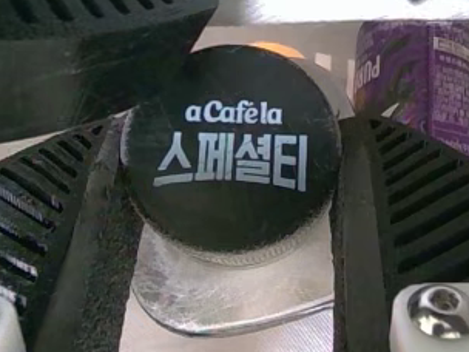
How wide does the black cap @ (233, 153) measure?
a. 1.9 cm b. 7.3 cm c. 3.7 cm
c
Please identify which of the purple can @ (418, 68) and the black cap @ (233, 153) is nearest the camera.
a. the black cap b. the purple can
a
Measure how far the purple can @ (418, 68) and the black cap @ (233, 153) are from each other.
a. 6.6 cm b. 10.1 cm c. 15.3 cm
c
